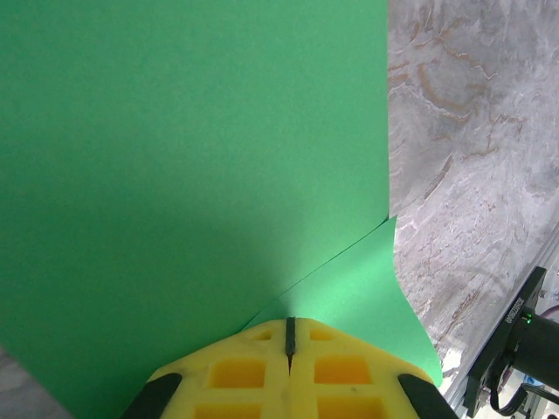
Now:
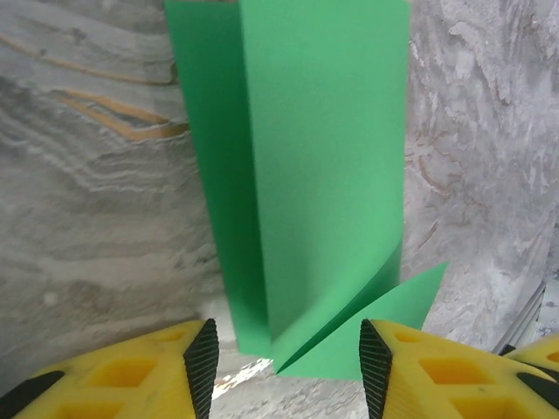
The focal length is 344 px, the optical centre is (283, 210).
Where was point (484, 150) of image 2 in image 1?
[519, 41]
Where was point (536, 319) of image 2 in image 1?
out of view
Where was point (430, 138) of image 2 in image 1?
[435, 33]
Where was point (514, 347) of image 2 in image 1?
[543, 267]
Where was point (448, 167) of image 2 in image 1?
[466, 75]
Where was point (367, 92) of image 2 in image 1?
out of view
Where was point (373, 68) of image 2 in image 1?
out of view
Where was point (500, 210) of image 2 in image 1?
[537, 122]
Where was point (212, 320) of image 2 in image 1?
on the gripper
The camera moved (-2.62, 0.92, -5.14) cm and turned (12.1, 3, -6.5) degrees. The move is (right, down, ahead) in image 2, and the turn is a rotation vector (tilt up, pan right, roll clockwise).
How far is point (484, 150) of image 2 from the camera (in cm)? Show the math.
In image 1: (519, 41)
Lens distortion: small
With the camera's turn undone = (519, 41) rotated by (-12.1, -3, 6.5) degrees = (491, 151)
Shift in x = 491 - 484 = 7 px, too small to triangulate
Depth by eye ≈ 22.8 cm
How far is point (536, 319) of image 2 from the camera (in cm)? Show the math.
In image 1: out of view, so can't triangulate
Depth by eye ≈ 60.5 cm
